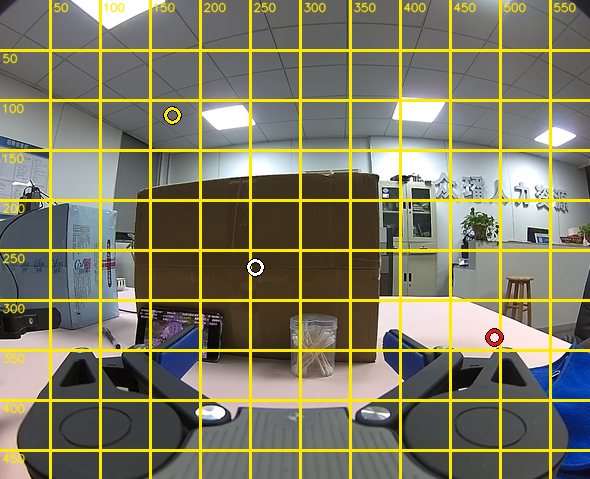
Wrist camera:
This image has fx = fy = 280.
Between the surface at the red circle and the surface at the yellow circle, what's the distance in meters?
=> approx. 3.87 m
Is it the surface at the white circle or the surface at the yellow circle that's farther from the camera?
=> the surface at the yellow circle
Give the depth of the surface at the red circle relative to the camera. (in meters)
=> approx. 0.43 m
